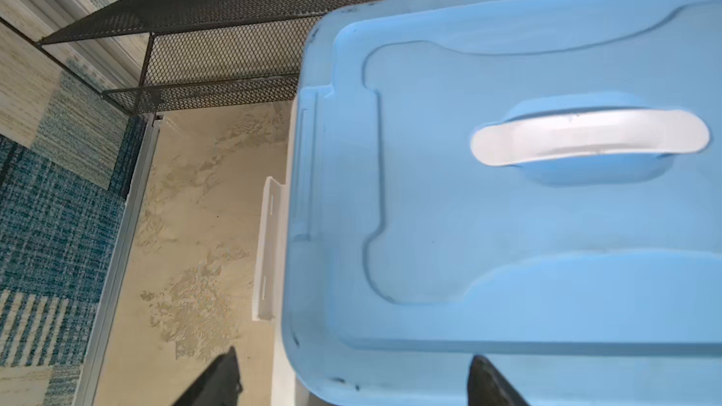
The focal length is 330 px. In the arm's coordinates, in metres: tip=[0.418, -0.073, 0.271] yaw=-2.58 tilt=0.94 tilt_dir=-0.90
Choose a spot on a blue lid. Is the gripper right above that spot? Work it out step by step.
Blue lid: pixel (633, 276)
Where the gripper would land: (367, 371)
Offset right in the image ≈ 0.129 m
Offset up in the image ≈ 0.037 m
Image right, in the arm's axes = (cos(yaw), sin(yaw)) = (cos(-2.58), sin(-2.58)) = (-0.846, -0.533)
Image up, in the arm's axes = (-sin(yaw), cos(yaw)) = (0.533, -0.846)
Move = offset right * image right + offset up * image up = 0.129 * (-0.846, -0.533) + 0.037 * (0.533, -0.846) = (-0.089, -0.100) m
Goal = tip + move = (0.418, -0.073) + (-0.089, -0.100) = (0.329, -0.173) m
Length of the move = sqrt((-0.089)^2 + (-0.100)^2) = 0.134 m
Lined up (within 0.02 m)? 0.134 >= 0.02, so no
